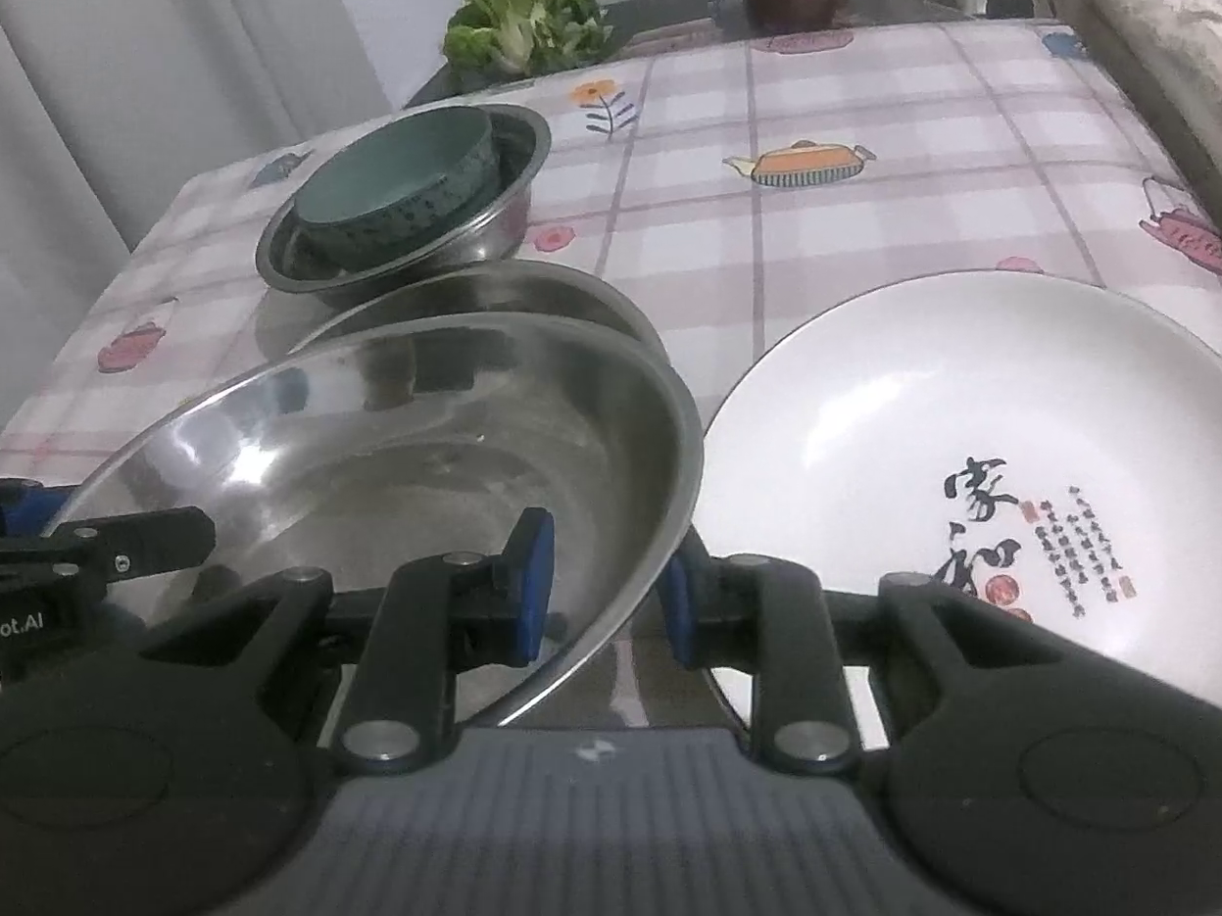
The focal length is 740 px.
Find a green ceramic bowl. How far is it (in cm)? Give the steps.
Location: (392, 191)
Endpoints: (305, 238), (492, 135)
Size in pixels = √((492 - 305)² + (238 - 135)²) = 213 px
True size ≈ 10.8 cm
Distance = focal length × true size / size in pixels = 740 × 10.8 / 213 = 37.5 cm
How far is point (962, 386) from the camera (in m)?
0.222
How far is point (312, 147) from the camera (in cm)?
61.0
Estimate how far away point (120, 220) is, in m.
1.296
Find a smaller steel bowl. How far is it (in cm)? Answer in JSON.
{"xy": [283, 258], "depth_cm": 36.7}
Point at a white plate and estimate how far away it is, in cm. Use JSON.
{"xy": [850, 457], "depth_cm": 21.7}
